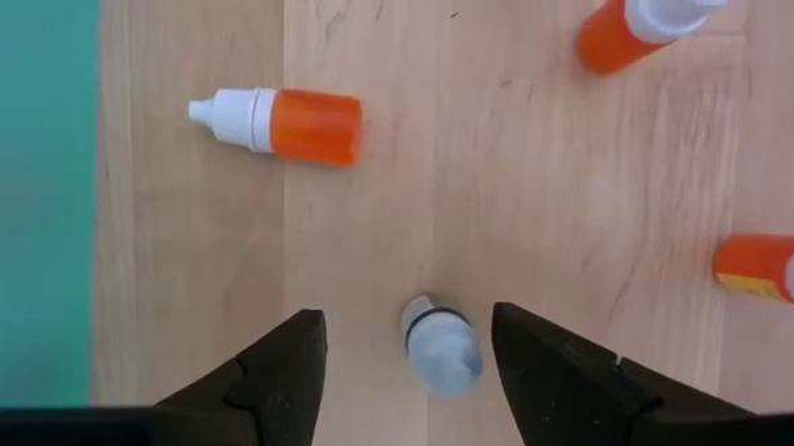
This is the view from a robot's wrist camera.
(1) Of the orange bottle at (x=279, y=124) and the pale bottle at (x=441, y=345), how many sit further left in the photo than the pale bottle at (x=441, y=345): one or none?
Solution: one
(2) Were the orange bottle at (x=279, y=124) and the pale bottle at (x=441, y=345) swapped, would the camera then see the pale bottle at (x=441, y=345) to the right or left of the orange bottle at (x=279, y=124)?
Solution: left
